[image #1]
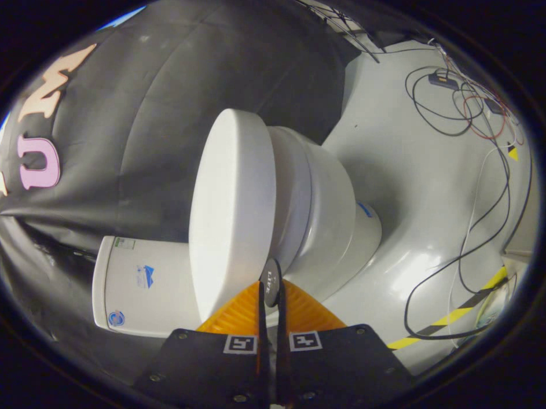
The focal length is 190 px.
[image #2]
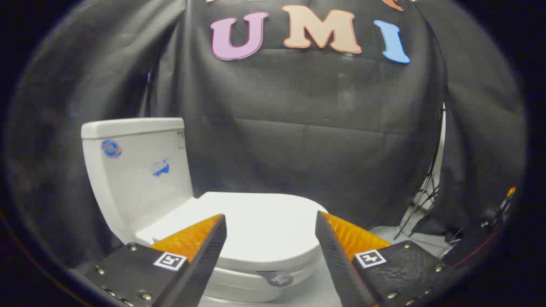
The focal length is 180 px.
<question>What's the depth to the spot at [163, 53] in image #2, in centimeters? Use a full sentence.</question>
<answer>The estimated depth of the spot at [163, 53] in image #2 from the camera is 61.8 centimeters.</answer>
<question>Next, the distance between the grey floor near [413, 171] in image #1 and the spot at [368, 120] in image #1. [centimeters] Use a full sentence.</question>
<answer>Measured point to point, the grey floor near [413, 171] in image #1 and the spot at [368, 120] in image #1 are 27.6 centimeters apart.</answer>
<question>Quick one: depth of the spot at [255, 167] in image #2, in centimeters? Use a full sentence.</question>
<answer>From the lens, the spot at [255, 167] in image #2 is about 69.7 centimeters away.</answer>
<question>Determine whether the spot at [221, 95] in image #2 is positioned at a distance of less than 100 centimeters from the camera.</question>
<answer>yes</answer>
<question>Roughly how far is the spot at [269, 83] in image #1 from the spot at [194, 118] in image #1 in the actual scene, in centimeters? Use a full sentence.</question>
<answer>The Euclidean distance from the spot at [269, 83] in image #1 to the spot at [194, 118] in image #1 measures 27.1 centimeters.</answer>
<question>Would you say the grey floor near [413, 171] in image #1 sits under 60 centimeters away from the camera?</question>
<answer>yes</answer>
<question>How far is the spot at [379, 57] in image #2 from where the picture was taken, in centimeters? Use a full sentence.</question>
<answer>The distance from the camera to the spot at [379, 57] in image #2 comes out to 53.8 centimeters.</answer>
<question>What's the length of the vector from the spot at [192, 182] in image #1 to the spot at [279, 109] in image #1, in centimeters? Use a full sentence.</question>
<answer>The 3D distance between the spot at [192, 182] in image #1 and the spot at [279, 109] in image #1 comes to 43.1 centimeters.</answer>
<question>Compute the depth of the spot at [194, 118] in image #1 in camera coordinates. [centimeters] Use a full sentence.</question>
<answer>By my estimate, the spot at [194, 118] in image #1 is 50.7 centimeters from the camera.</answer>
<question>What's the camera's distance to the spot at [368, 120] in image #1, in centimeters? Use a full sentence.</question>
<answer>The camera is separated from the spot at [368, 120] in image #1 by 50.4 centimeters.</answer>
